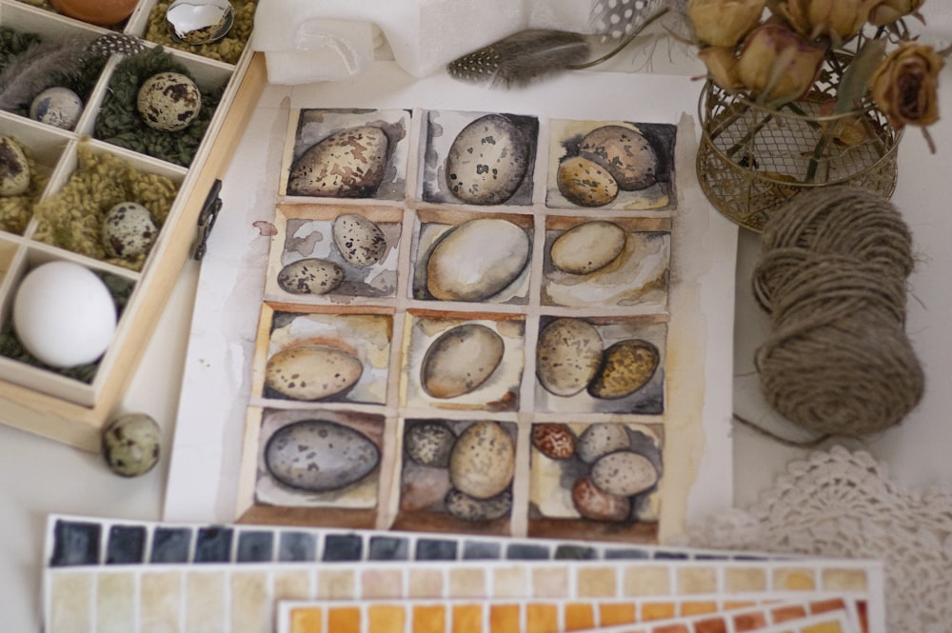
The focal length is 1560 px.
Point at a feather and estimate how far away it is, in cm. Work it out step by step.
Location: (521, 58)
Edges: (450, 73), (587, 45)
Span in pixels = sqrt((587 - 450)^2 + (73 - 45)^2) = 140 px
Actual span: about 7.9 cm
Distance from the camera = focal length * actual span / span in pixels = 1560 * 7.9 / 140 = 88.0 cm
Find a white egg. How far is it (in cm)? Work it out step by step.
Location: (64, 314)
Edges: (32, 269), (95, 359)
Span in pixels = sqrt((95 - 32)^2 + (359 - 269)^2) = 110 px
Actual span: about 5.3 cm
Distance from the camera = focal length * actual span / span in pixels = 1560 * 5.3 / 110 = 75.2 cm
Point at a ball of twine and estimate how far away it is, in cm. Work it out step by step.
Location: (837, 313)
Edges: (829, 187), (844, 433)
Span in pixels = sqrt((844 - 829)^2 + (433 - 187)^2) = 246 px
Actual span: about 11.8 cm
Distance from the camera = focal length * actual span / span in pixels = 1560 * 11.8 / 246 = 74.8 cm
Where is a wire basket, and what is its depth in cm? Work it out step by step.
Location: (788, 150)
Edges: (697, 158), (899, 141)
Span in pixels = sqrt((899 - 697)^2 + (158 - 141)^2) = 203 px
Actual span: about 10.8 cm
Distance from the camera = focal length * actual span / span in pixels = 1560 * 10.8 / 203 = 83.0 cm
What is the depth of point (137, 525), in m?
0.752
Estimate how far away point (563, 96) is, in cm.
86.7
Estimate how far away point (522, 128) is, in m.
0.857
